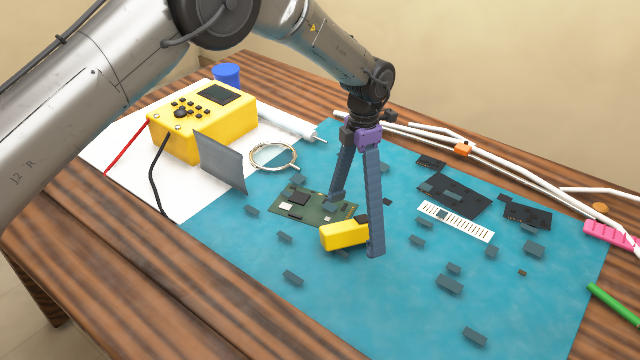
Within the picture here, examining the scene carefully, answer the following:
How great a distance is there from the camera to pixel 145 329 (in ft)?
3.49

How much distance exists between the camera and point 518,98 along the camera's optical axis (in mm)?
2242

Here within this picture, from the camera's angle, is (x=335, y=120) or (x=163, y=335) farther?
(x=335, y=120)

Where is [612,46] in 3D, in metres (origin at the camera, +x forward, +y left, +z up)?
(1.881, -1.208, 0.552)

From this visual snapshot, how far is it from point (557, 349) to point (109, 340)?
101.3 cm

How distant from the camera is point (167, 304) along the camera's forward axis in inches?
43.90

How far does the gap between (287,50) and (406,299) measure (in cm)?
230.5

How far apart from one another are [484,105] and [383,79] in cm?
168.7

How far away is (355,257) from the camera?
4.005 ft

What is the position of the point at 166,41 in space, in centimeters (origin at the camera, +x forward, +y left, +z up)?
(50.2, 16.9, 15.3)

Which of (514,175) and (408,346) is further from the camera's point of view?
(514,175)

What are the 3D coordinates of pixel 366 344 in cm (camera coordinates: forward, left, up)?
(102.7, -10.5, -37.1)

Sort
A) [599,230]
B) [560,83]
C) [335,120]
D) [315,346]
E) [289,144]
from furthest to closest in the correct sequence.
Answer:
1. [560,83]
2. [335,120]
3. [289,144]
4. [599,230]
5. [315,346]

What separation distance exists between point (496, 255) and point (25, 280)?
64.82 inches

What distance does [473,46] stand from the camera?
224.8 cm

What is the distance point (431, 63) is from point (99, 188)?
176.7 centimetres

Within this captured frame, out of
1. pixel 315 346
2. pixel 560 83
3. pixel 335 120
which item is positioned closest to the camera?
pixel 315 346

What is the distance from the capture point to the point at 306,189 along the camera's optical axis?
1426mm

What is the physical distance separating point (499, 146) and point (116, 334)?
1.33 metres

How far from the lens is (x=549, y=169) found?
1.52 metres

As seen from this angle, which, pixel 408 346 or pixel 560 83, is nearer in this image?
pixel 408 346

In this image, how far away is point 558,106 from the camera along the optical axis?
2.14 meters

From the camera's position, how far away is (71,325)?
1.92 meters
